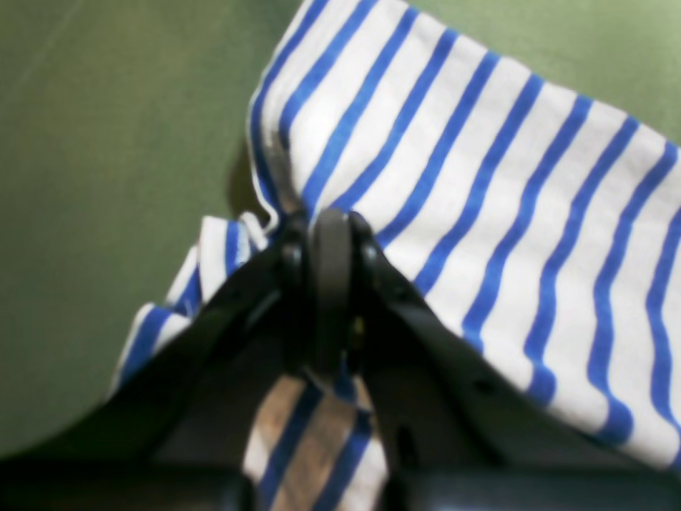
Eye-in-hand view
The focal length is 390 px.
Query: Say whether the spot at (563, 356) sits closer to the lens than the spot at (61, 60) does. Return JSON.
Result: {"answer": true}
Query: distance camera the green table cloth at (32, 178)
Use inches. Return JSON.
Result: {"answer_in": 5.5}
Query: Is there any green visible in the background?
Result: Yes, the background surface is green.
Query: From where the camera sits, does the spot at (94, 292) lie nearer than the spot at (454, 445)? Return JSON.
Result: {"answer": false}
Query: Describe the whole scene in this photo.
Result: A white cloth with blue stripes lies partly bunched up on a plain green surface. Dark gripper fingers reach in from the bottom of the view and meet at the cloth, where the fabric is creased and folded.
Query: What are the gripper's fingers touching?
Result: The gripper's fingers are touching a piece of striped fabric.
